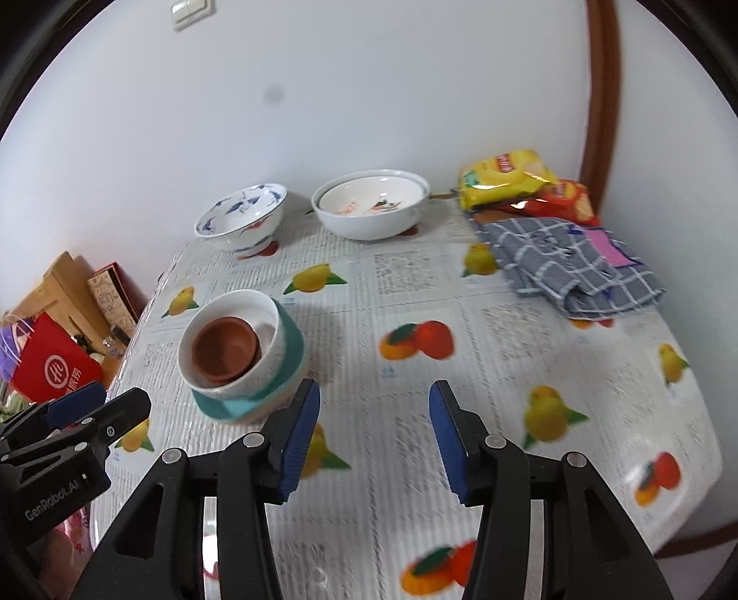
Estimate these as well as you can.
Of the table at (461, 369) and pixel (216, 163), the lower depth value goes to the table at (461, 369).
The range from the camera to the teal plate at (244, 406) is 9.2 inches.
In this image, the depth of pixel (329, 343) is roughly 12.8 inches.
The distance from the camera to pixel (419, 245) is 16.6 inches.
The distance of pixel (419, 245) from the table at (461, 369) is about 8.4 inches.
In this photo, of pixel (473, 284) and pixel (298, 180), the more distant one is pixel (298, 180).
